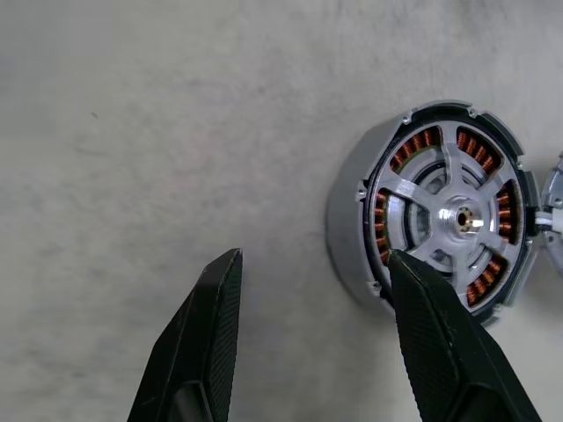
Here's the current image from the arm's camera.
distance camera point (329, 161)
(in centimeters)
about 13.2 centimeters
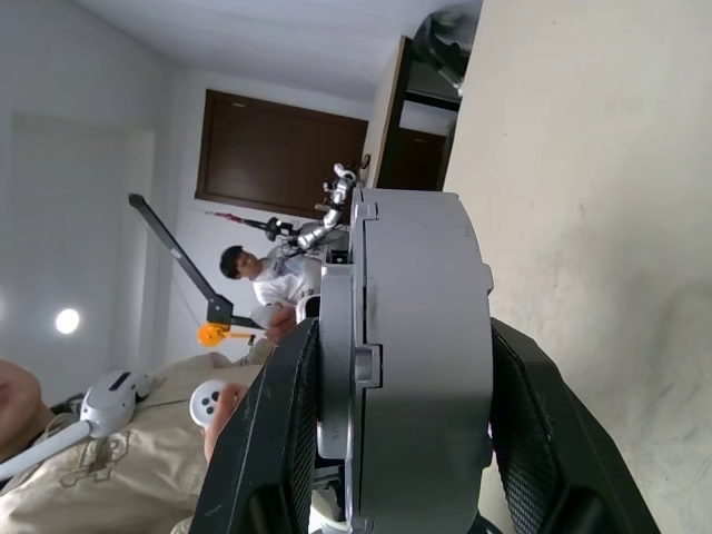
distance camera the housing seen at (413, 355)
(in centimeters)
about 7.7 centimeters
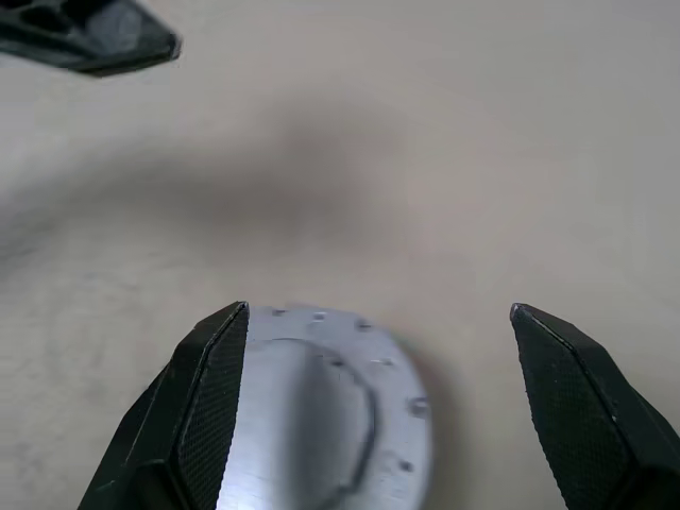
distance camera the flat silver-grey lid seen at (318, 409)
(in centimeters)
about 12.1 centimeters
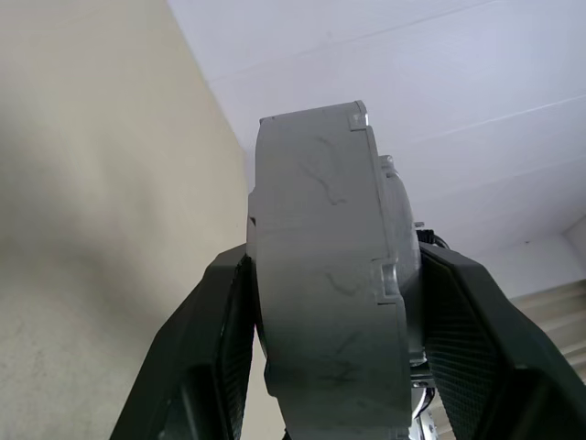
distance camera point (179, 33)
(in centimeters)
about 60.5 centimeters
